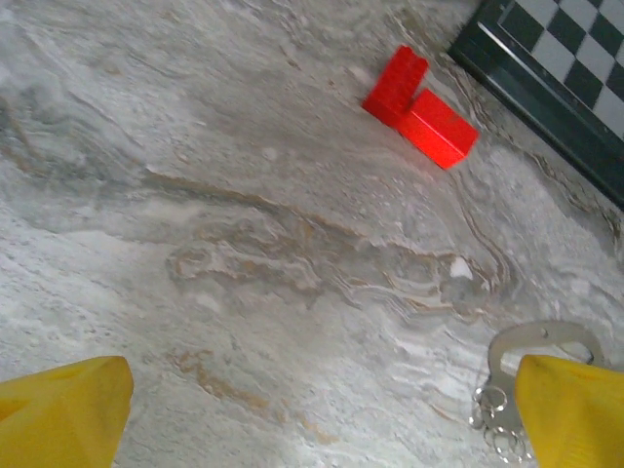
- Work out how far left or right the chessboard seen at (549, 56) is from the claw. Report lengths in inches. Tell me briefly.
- 8.2 inches to the right, approximately.
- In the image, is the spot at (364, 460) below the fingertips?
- Yes.
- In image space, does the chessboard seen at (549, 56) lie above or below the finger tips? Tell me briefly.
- In the picture, the chessboard seen at (549, 56) is above the finger tips.
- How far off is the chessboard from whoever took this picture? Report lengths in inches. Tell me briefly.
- Depth: 13.7 inches.
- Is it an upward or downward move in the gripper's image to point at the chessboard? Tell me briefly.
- In the picture, up.
